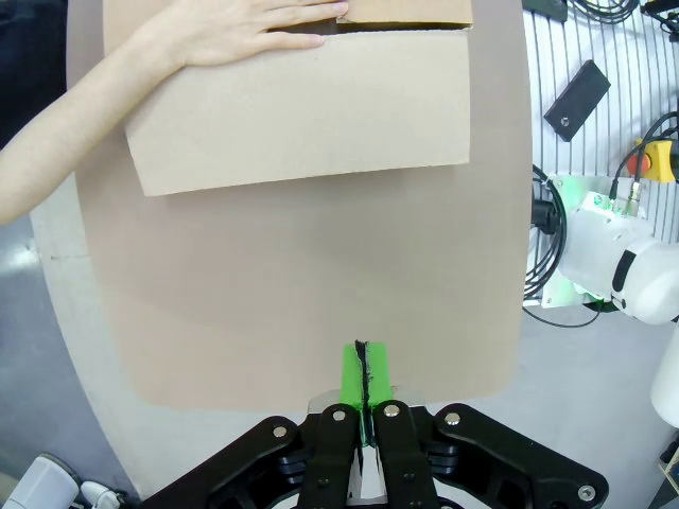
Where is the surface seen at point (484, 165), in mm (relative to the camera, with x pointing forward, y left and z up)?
(426, -176, 110)

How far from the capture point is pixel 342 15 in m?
0.290

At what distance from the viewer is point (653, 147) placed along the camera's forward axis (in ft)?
1.574

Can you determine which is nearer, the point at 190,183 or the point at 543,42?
the point at 190,183

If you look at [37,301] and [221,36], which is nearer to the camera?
[221,36]

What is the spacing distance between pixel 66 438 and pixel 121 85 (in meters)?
2.490

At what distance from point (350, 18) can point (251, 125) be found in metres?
0.133

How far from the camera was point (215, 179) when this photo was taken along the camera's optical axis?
356 mm

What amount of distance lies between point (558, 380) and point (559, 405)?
0.574 ft

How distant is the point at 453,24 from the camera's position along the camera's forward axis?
0.962 ft

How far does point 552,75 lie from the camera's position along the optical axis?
0.513 meters

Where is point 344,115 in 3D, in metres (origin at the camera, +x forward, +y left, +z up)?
(0.325, -0.007, 0.127)

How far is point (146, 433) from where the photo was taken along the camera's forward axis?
1.702m

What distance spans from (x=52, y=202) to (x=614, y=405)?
2922mm

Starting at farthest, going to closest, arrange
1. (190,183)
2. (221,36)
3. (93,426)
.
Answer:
1. (93,426)
2. (190,183)
3. (221,36)

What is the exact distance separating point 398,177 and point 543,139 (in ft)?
1.005

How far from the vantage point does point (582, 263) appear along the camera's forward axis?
1.689ft

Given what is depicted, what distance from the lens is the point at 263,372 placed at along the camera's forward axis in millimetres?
520

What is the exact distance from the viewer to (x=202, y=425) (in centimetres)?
165.6

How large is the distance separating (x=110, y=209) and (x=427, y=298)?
1.422 feet

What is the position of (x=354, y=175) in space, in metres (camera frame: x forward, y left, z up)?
(0.434, -0.021, 0.095)

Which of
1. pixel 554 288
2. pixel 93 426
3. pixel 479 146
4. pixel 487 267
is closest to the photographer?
pixel 479 146

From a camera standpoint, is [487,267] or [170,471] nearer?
[487,267]
